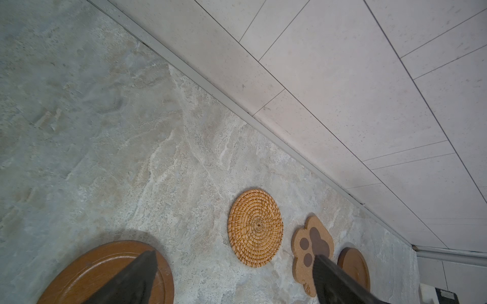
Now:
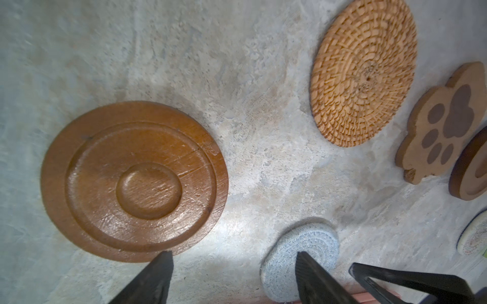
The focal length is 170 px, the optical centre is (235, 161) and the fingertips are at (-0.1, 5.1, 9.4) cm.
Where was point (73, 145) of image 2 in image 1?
[78, 269]
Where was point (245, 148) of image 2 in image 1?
[188, 270]
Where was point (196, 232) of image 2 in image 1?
out of view
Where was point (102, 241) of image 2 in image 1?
out of view
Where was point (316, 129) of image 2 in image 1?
[234, 255]
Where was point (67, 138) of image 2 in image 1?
[77, 264]
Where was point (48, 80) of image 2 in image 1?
[80, 229]
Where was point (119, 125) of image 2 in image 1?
[112, 255]
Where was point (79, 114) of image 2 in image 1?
[87, 249]
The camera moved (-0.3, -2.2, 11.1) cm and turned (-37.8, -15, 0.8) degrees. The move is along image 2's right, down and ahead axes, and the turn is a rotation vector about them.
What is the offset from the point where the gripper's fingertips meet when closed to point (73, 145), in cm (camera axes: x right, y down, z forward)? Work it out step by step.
Same point in image 1: (78, 269)
Lens distortion: small
Without the rotation = (78, 269) rotated by (37.8, 15, -0.8) degrees = (161, 140)
Shift in x = 161 - 73 = 88 px
Pixels from centre = 161 - 235 = -74 px
Depth = (focal length * move right - pixels from centre * move ahead) / shift = (170 * (-0.3) - (-74) * 11.1) / 88 = (-51 - (-821.4)) / 88 = 770.4 / 88 = 8.8 cm
Right of the camera = (x - centre x) * depth / focal length = (73 - 235) * 8.8 / 170 = -8.4 cm
Down from the camera = (y - centre y) * depth / focal length = (145 - 161) * 8.8 / 170 = -0.8 cm
Offset = (right, down, depth) - fingertips = (-8.4, -0.8, 8.8) - (-0.1, 5.1, 9.4) = (-8.3, -5.9, -0.6) cm
Between the fingers? no
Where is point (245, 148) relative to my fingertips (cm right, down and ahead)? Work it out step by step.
Same point in image 1: (188, 270)
Lens distortion: small
Without the rotation = (188, 270) rotated by (37.8, 15, -0.8) degrees = (239, 144)
Shift in x = 239 - 245 = -6 px, too small to triangulate
Depth ~ 13.6 cm
Right of the camera = (x - centre x) * depth / focal length = (245 - 235) * 13.6 / 170 = 0.8 cm
Down from the camera = (y - centre y) * depth / focal length = (148 - 161) * 13.6 / 170 = -1.0 cm
Offset = (right, down, depth) - fingertips = (0.8, -1.0, 13.6) - (-0.1, 5.1, 9.4) = (0.9, -6.1, 4.2) cm
Between the fingers? no
